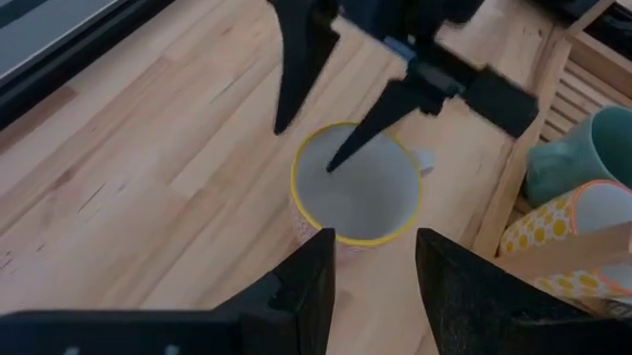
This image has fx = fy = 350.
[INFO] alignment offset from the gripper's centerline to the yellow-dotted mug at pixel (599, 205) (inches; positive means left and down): (-7, 2)
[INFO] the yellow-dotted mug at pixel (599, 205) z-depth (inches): 11
